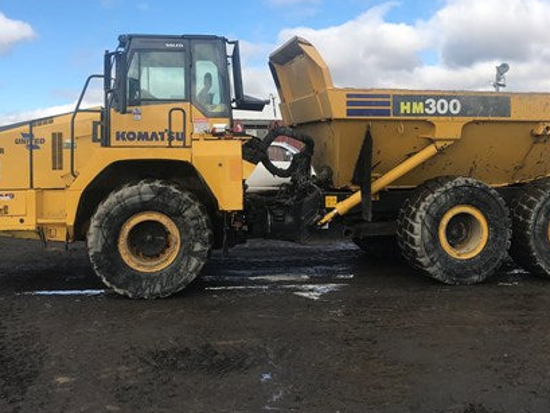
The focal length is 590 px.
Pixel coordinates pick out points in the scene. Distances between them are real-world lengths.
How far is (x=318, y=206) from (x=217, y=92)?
5.98 feet

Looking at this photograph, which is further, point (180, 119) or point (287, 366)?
point (180, 119)

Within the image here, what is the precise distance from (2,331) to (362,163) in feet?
14.0

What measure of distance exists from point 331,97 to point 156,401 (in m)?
4.18

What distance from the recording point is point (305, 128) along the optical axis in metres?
8.05

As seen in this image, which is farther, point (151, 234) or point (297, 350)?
point (151, 234)

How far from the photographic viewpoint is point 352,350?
190 inches

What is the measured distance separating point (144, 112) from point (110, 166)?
683mm

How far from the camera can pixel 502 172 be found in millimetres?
7882

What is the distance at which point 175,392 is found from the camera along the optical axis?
4.05m

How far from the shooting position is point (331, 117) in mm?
6970

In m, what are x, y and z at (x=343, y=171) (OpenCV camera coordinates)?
(0.87, -0.44, 7.42)

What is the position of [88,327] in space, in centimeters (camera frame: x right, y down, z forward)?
(-167, 108, 550)

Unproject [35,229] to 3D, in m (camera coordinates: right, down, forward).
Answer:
(-2.61, 0.24, 6.64)

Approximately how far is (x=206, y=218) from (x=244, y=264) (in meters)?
2.41

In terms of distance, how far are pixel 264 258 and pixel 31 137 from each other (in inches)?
150

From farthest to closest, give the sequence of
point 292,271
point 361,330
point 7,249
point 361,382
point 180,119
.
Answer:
point 7,249 → point 292,271 → point 180,119 → point 361,330 → point 361,382

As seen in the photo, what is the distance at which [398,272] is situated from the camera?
7937 mm

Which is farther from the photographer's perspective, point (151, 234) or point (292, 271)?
point (292, 271)

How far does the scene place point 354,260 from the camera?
29.1 feet

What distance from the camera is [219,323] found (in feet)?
18.4

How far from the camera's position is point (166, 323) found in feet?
18.4

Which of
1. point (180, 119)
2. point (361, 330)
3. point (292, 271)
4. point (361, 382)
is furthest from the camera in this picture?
point (292, 271)
